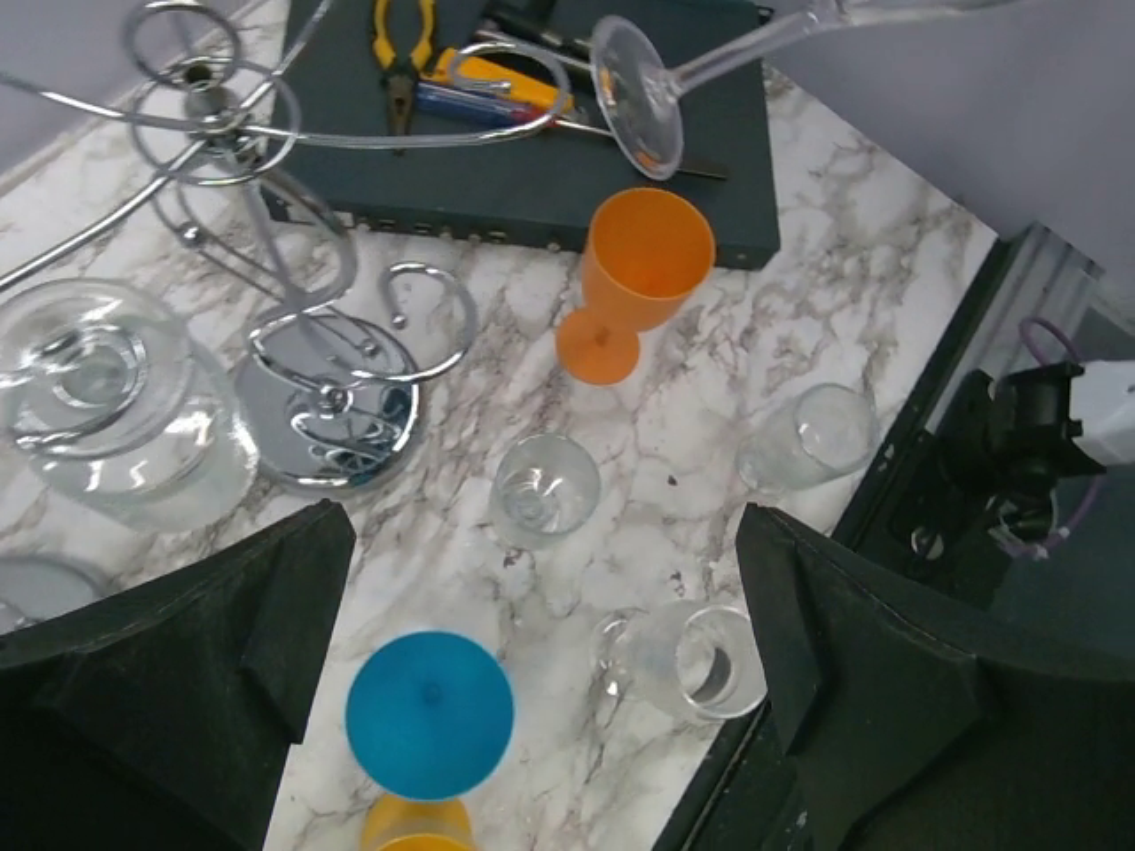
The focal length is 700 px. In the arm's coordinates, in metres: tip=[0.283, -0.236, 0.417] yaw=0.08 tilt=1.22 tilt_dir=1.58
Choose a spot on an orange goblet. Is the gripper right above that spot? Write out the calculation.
Orange goblet: at (651, 249)
Where the gripper would land: (461, 635)
Error right in the picture ~ 0.117 m
Error up in the picture ~ 0.260 m
Picture right, in the arm's axes = (cos(yaw), sin(yaw)) = (cos(0.08), sin(0.08)) = (0.997, 0.080)
Picture up, in the arm's axes = (-sin(yaw), cos(yaw)) = (-0.080, 0.997)
Move = error right * picture right + error up * picture up = 0.117 * (0.997, 0.080) + 0.260 * (-0.080, 0.997) = (0.096, 0.269) m
New position = tip + move = (0.283, -0.236) + (0.096, 0.269) = (0.379, 0.033) m
Length of the move = sqrt(0.096**2 + 0.269**2) = 0.286 m
Lined up (within 0.02 m)? 0.286 >= 0.02, so no
